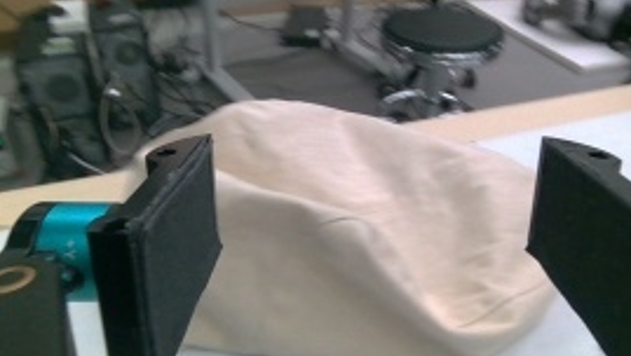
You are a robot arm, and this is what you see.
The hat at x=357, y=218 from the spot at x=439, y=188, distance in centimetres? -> approx. 11.4 centimetres
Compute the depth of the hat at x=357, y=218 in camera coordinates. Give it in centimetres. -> approx. 23.1 centimetres
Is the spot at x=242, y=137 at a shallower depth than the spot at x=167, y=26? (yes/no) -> yes
